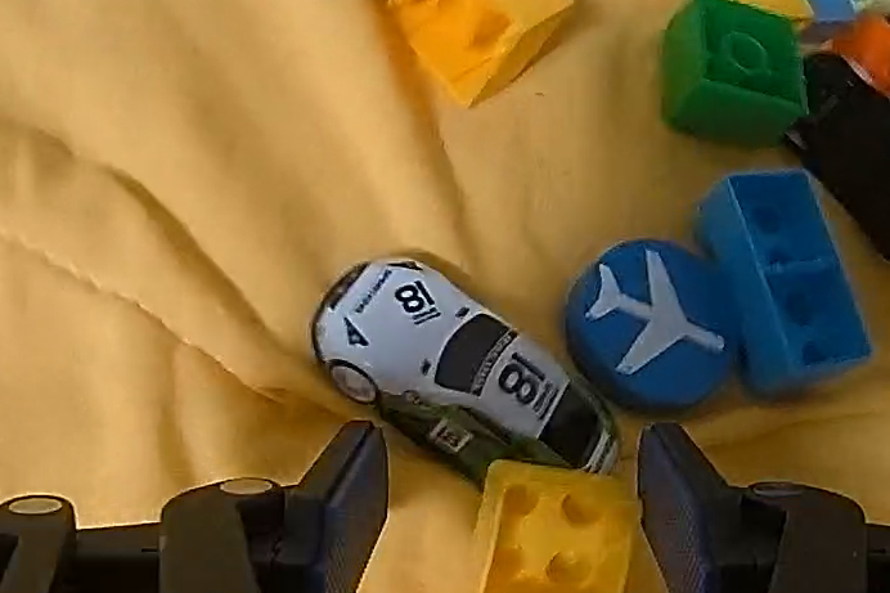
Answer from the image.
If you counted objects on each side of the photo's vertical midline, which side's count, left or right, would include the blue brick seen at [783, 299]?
right

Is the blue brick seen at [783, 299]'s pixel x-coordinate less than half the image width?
no

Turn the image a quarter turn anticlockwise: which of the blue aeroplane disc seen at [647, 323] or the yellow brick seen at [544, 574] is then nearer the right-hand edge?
the yellow brick

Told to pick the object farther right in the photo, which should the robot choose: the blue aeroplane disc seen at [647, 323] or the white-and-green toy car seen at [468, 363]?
the blue aeroplane disc

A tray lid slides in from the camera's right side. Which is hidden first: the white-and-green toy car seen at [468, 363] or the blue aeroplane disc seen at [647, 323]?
the blue aeroplane disc

